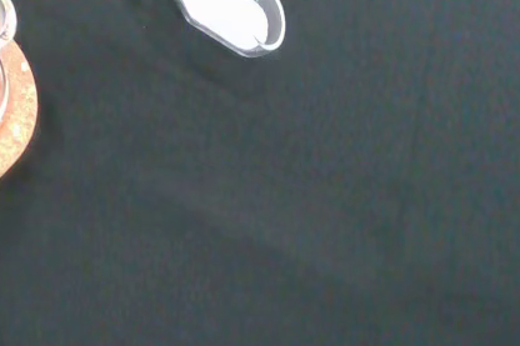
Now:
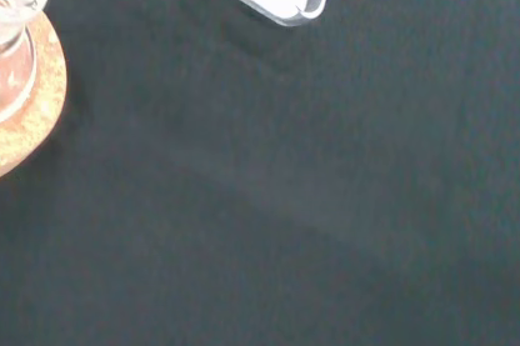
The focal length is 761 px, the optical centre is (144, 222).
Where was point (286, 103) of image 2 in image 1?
[249, 129]
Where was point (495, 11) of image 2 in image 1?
[448, 44]
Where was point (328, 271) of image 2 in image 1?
[288, 288]
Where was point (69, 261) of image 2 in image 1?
[40, 277]
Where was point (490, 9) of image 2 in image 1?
[443, 42]
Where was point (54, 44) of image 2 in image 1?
[26, 72]
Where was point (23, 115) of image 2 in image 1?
out of view
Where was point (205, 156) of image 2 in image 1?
[171, 179]
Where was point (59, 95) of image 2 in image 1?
[30, 120]
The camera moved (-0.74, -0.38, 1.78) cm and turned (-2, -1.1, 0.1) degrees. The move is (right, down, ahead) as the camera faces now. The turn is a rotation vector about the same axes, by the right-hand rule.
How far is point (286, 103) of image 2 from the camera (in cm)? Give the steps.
In image 1: (249, 129)
Lens distortion: small
With the camera's turn undone = (249, 129) rotated by (2, 1.1, -0.1) degrees = (264, 101)
Shift in x = 264 − 286 = -22 px
Pixels from centre = 264 − 144 = 120 px
Depth = (focal length × move right − pixels from centre × move ahead) / shift = (761 × (-0.74) − 120 × 1.78) / (-22) = (-563.14 − 213.6) / (-22) = -776.74 / (-22) = 35.3 cm
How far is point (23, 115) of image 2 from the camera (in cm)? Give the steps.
In image 1: out of view, so can't triangulate
Estimated depth ≈ 27.0 cm
